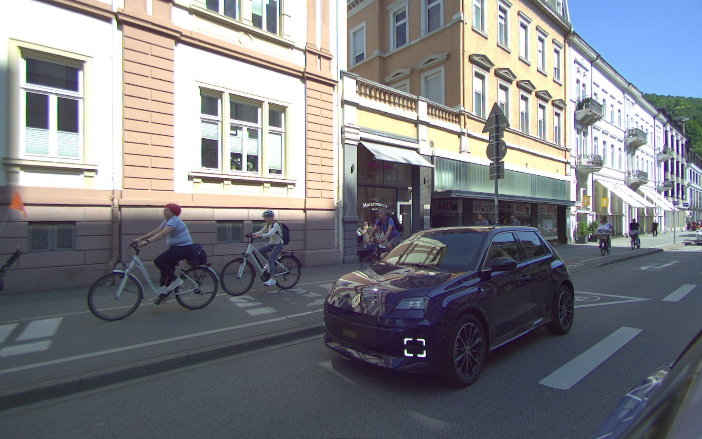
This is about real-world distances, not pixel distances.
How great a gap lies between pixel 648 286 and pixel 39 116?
17788 millimetres

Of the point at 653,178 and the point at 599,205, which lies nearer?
the point at 599,205

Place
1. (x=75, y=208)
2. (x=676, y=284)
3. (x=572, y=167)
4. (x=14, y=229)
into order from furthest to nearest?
1. (x=572, y=167)
2. (x=676, y=284)
3. (x=75, y=208)
4. (x=14, y=229)

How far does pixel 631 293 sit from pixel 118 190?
11.6 m

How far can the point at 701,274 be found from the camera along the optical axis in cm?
1079

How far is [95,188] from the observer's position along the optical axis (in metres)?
7.98

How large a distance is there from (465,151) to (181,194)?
1279 centimetres

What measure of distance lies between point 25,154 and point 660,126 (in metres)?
60.5

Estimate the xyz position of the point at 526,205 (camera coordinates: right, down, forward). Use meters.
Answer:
(10.48, -0.56, 21.14)

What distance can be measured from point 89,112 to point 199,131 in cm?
242

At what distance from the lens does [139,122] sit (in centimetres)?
848

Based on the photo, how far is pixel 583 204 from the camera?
90.3ft

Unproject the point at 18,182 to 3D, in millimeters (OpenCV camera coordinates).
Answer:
(-6490, -632, 7173)

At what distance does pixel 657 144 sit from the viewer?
44.4 metres

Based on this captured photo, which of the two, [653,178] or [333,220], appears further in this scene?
[653,178]

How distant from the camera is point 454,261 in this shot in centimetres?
550

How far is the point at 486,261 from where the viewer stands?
477 cm

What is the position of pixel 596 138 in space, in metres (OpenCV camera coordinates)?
(20.60, -6.06, 29.83)

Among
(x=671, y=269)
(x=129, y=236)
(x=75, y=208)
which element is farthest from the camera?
(x=671, y=269)

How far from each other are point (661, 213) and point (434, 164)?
45.7 meters

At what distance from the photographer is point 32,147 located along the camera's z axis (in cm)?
752

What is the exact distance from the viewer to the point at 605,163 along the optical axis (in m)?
27.0

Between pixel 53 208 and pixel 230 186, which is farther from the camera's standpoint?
pixel 230 186
